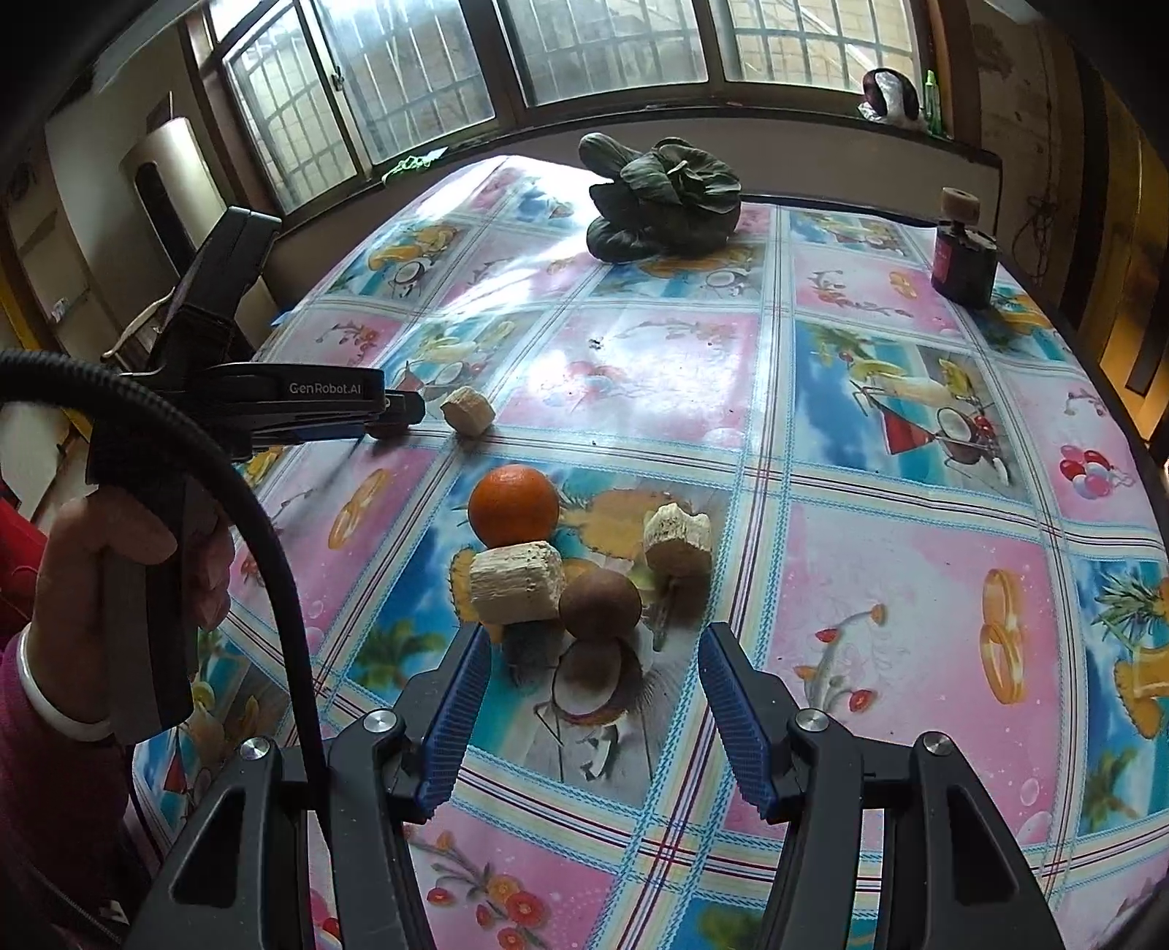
the on-screen vertical direction for getting the dark leafy vegetable to the brown round fruit at 601,605 is down
Pushing the brown round fruit at 601,605 to the dark leafy vegetable moves it, in depth from the camera, farther
